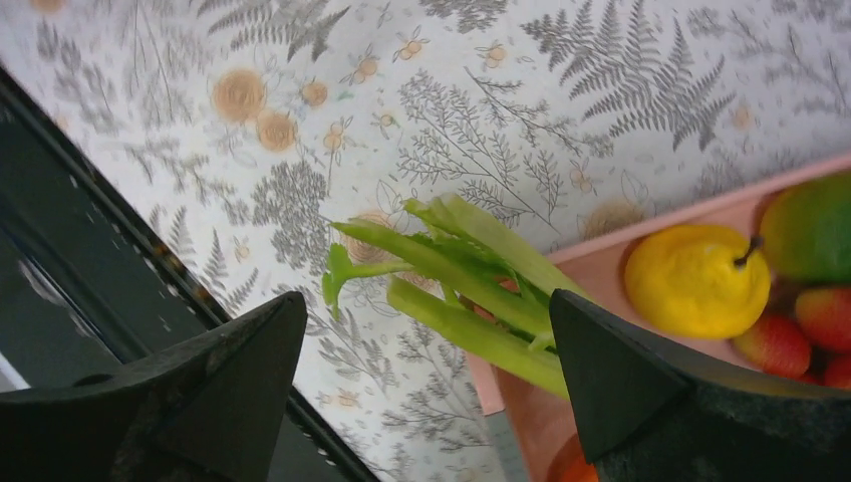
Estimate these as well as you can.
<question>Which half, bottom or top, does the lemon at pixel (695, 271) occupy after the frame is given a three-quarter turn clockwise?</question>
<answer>top</answer>
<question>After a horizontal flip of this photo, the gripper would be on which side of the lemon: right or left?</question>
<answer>right</answer>
